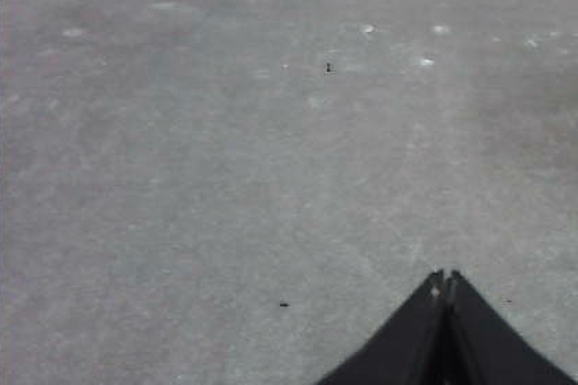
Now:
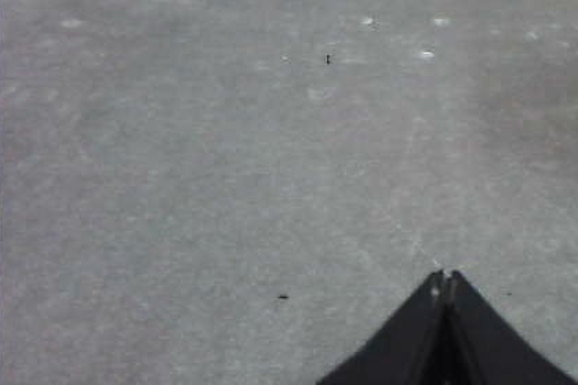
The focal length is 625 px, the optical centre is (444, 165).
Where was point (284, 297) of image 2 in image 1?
[285, 305]
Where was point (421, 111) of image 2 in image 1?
[421, 118]
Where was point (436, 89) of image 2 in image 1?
[436, 96]
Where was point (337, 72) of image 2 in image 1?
[337, 80]
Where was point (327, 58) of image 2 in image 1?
[328, 66]
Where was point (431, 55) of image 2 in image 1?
[431, 63]
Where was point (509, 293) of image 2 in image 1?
[509, 300]
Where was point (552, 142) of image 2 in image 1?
[552, 150]
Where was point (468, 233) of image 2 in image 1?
[468, 241]
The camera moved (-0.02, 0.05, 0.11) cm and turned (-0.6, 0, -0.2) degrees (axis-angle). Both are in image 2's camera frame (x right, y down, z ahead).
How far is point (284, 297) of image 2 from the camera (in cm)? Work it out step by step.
In image 1: (285, 305)
Lens distortion: small
With the camera's turn undone = (285, 305) rotated by (0.6, 0, 0.2) degrees = (285, 298)
Shift in x = 285 - 284 = 1 px, too small to triangulate
Estimated depth ≈ 27.5 cm
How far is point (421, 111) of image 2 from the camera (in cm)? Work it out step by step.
In image 1: (421, 118)
Lens distortion: small
With the camera's turn undone = (421, 118) rotated by (0.6, 0, 0.2) degrees = (421, 111)
Shift in x = 421 - 421 = 0 px, too small to triangulate
Estimated depth ≈ 41.8 cm
